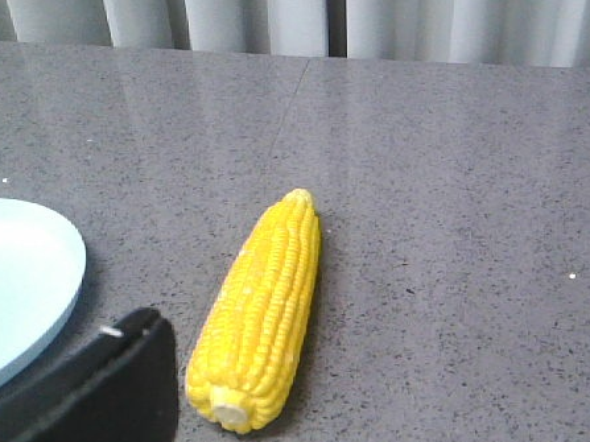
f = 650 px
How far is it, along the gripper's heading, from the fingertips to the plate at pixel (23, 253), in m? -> 0.279
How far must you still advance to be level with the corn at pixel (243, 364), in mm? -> 156
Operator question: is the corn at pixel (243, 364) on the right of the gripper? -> no
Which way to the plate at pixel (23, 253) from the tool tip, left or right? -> left
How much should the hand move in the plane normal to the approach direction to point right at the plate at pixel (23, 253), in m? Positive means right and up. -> -0.235, -0.127
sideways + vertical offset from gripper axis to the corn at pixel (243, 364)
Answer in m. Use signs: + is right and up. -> -0.067, -0.121
